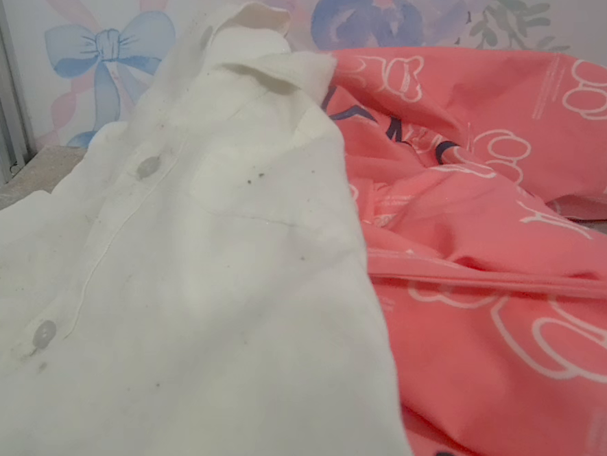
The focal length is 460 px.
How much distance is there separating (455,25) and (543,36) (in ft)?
0.251

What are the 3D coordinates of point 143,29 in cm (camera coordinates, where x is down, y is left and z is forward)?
(-18.8, 16.3, 43.7)

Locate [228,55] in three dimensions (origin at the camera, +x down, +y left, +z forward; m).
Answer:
(-0.082, 0.039, 0.229)

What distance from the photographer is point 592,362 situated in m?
0.161

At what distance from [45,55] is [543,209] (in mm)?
464

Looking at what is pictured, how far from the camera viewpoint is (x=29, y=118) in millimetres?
471

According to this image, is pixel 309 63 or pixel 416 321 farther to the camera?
pixel 309 63

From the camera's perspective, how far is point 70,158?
1.437 ft

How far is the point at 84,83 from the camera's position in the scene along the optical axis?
45.9 centimetres

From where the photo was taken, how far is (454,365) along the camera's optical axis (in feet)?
0.569

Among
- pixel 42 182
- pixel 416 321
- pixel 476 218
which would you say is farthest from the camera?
pixel 42 182

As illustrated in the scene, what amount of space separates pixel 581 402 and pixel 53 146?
476 millimetres

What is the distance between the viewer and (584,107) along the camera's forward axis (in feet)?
1.163

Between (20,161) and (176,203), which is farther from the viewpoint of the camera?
(20,161)

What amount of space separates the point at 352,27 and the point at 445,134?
0.168 metres

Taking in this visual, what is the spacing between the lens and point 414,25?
1.494 ft

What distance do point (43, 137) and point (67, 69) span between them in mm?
86

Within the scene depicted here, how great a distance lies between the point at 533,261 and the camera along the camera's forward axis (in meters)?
0.185

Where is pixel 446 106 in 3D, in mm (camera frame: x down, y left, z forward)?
(-79, -93, 344)

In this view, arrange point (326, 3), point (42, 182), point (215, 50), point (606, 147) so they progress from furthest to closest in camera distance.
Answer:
point (326, 3) > point (42, 182) > point (606, 147) > point (215, 50)

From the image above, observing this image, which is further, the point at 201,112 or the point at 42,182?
the point at 42,182

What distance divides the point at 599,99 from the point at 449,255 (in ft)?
0.745

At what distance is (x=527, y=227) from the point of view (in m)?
0.199
